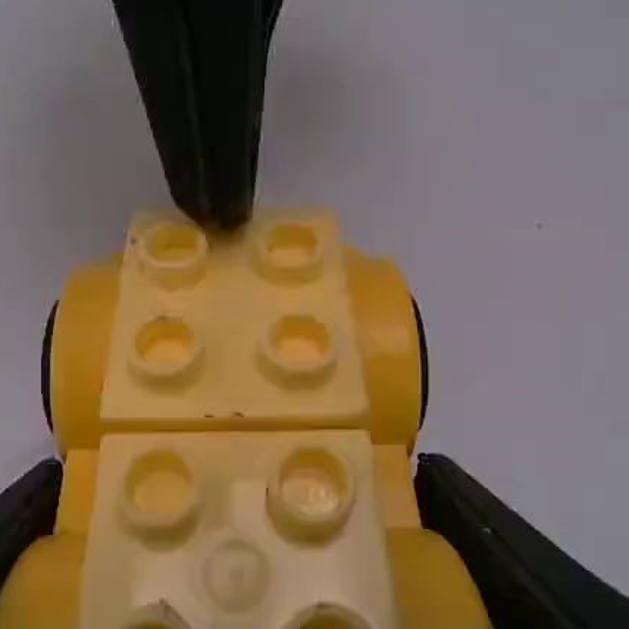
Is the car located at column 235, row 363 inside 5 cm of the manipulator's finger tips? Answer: yes
